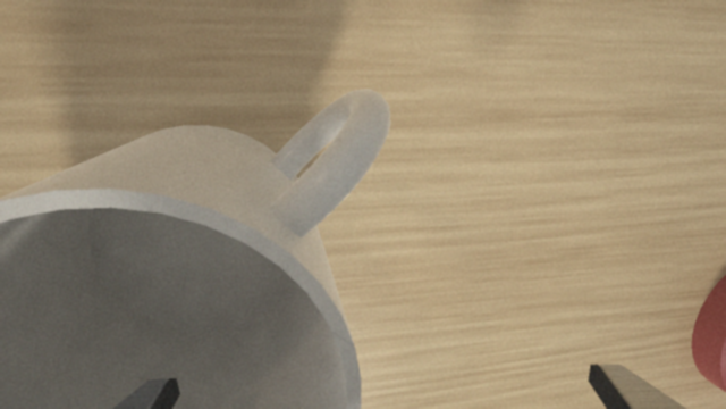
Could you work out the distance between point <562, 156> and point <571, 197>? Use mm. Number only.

21

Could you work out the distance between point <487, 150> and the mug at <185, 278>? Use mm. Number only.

137

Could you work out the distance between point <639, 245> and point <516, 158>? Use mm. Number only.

87

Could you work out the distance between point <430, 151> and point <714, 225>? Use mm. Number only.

163

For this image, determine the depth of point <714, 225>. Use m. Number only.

0.226

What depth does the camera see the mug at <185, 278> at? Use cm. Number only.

17.4

